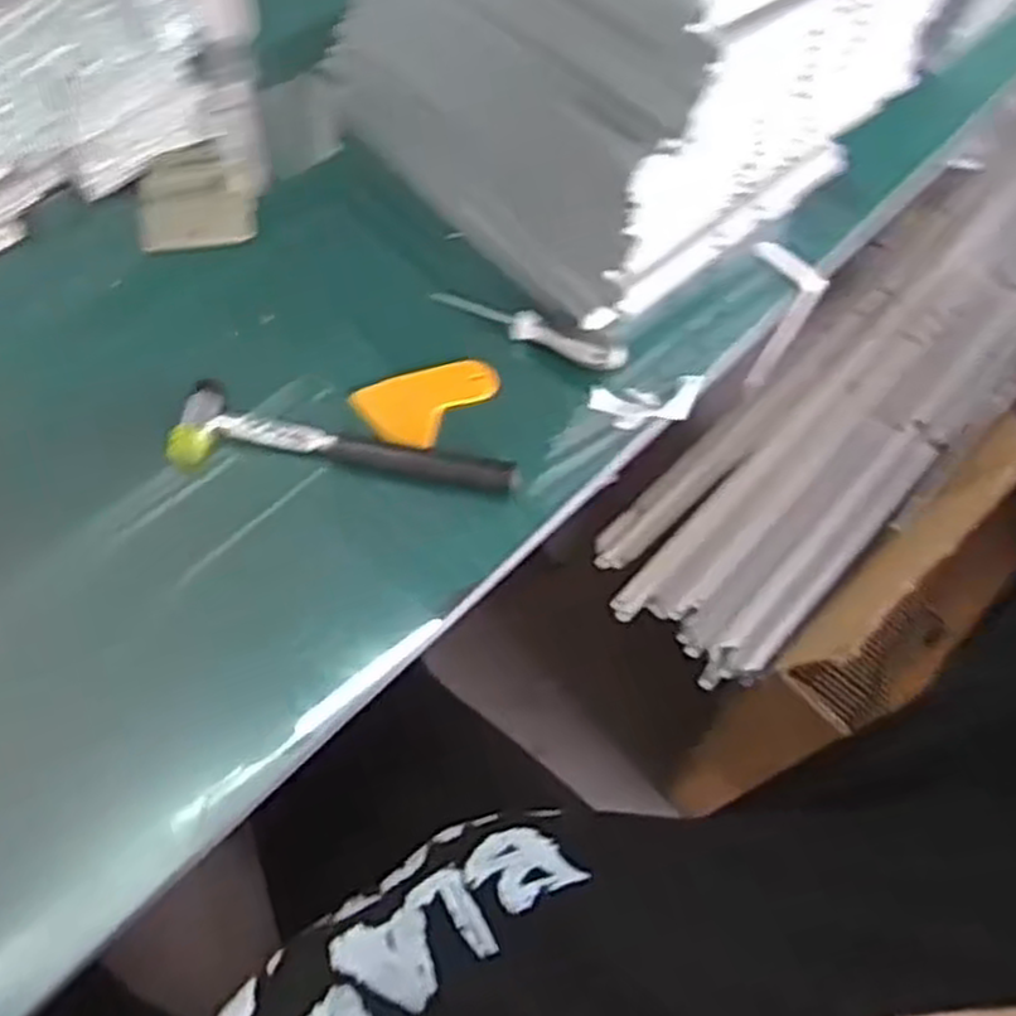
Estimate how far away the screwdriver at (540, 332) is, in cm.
75.1
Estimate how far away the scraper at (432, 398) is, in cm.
71.6
